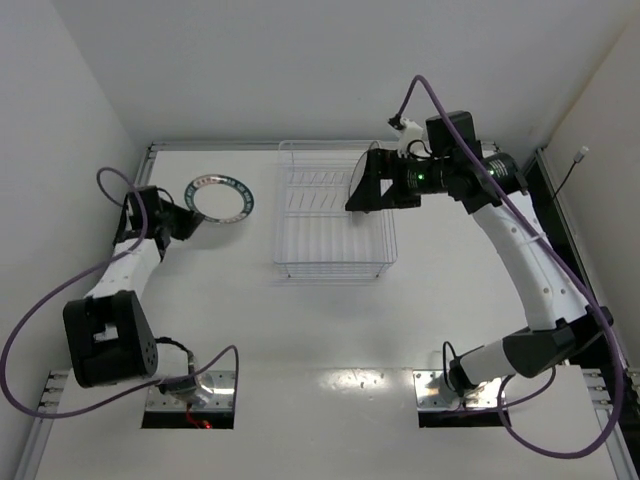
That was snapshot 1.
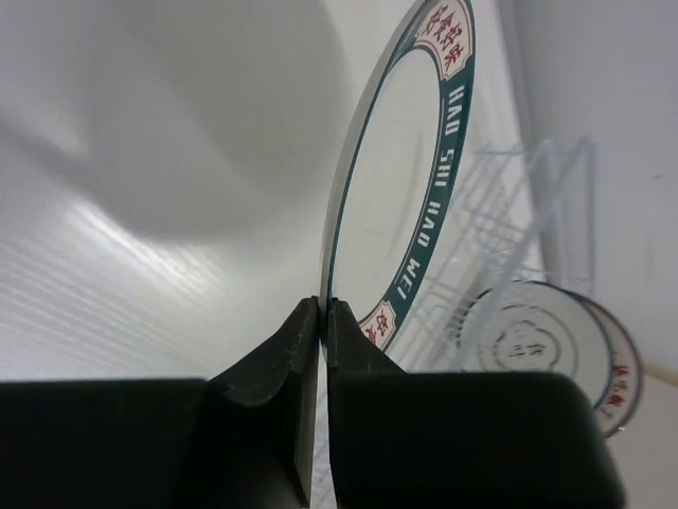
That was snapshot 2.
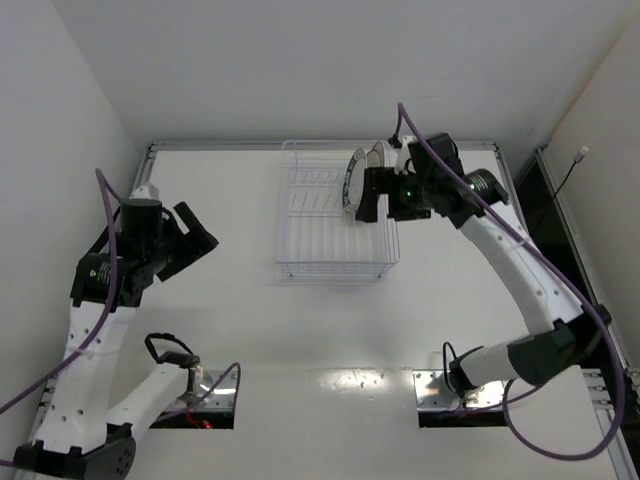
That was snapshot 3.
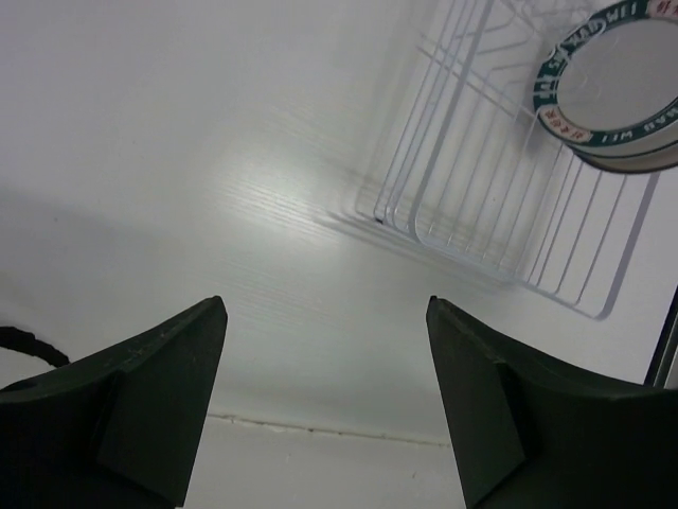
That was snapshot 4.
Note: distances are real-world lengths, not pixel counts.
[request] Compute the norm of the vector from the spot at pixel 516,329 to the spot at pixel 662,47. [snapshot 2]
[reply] around 13.4 in
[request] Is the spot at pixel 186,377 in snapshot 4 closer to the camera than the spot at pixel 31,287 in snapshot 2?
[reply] yes
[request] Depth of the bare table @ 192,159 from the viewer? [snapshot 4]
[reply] around 14.3 in
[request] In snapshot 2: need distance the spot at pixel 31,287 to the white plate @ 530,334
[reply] around 20.5 in
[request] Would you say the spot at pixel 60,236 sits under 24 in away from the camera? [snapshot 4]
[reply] yes
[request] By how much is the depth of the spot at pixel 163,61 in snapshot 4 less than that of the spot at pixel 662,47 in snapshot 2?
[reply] 2.2 in
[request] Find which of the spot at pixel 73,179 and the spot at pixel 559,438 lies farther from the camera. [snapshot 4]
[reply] the spot at pixel 73,179
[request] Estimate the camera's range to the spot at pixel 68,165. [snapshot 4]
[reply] around 12.9 in
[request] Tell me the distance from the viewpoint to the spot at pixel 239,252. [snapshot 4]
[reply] around 15.6 in
